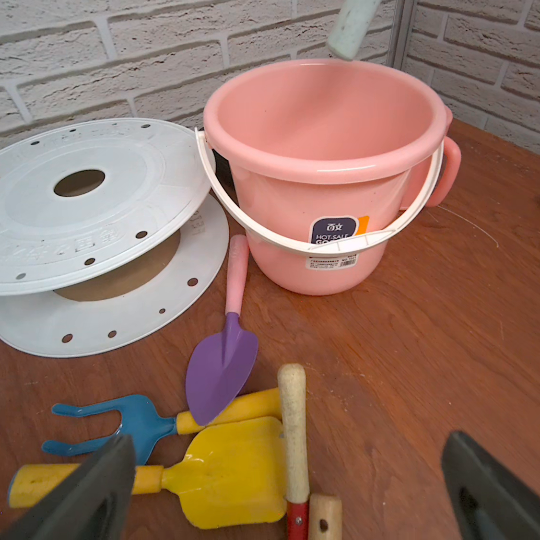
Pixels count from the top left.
Should the TCP slide left or right to align with the purple trowel seen at column 222, row 361? Reply in plain English. Left, no doubt.
which direction should the robot hand go, and how much, to face the yellow scoop seen at column 225, row 481 straight on
Reply in plain English. Go 5.0 centimetres to the left and 17.0 centimetres down.
Tell me the sideways offset of the round pink plastic bucket seen at column 327, row 133 relative to the end effector. Reply in plain English. 4.6 centimetres to the right to line up with the round pink plastic bucket seen at column 327, row 133.
fingertips to the purple trowel seen at column 222, row 361, forward component along the tool axis only? Reply in plain English. Roughly 17.9 centimetres ahead of the tips.
Seen from my wrist camera, is the round pink plastic bucket seen at column 327, row 133 above or below my line, and how far? Reply in plain English. Target offset 4.0 centimetres up.
what depth is the yellow scoop seen at column 225, row 481 at
Reply in plain English. 25.3 centimetres, roughly.
